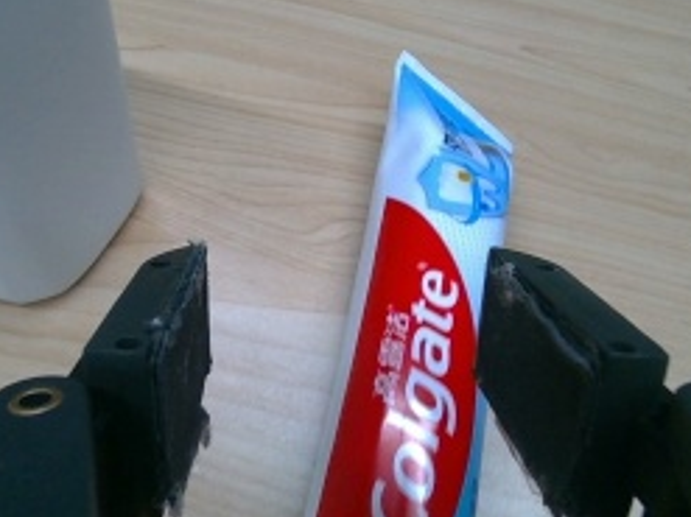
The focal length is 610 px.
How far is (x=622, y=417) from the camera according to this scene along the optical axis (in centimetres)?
7.5

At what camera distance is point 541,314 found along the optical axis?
0.285ft

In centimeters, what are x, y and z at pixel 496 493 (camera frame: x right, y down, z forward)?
(4.1, 6.4, 16.8)

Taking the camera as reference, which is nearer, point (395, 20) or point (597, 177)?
point (597, 177)

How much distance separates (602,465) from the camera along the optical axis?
0.077 metres

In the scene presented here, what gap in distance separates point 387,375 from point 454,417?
0.018 metres

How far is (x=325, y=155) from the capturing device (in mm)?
238

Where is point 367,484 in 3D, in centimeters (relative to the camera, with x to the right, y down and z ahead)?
(0.5, 4.8, 12.9)

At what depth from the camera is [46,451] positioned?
0.057m

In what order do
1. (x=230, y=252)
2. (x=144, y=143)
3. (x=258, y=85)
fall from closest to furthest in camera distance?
(x=230, y=252)
(x=144, y=143)
(x=258, y=85)

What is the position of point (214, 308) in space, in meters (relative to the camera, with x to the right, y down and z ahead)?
(-0.042, 0.016, 0.192)

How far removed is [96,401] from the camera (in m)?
0.071

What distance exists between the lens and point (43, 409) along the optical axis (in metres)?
0.064

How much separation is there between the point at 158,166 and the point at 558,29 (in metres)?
0.206

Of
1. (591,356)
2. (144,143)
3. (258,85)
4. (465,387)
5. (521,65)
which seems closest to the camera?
(591,356)

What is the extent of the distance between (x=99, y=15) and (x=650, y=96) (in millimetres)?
235

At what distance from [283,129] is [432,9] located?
116 mm

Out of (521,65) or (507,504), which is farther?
(521,65)

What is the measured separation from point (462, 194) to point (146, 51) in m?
0.165

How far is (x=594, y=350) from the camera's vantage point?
7.5 cm

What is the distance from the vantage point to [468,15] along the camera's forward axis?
0.306 meters

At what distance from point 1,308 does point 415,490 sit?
13.9 centimetres

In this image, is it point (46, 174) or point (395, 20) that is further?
point (395, 20)
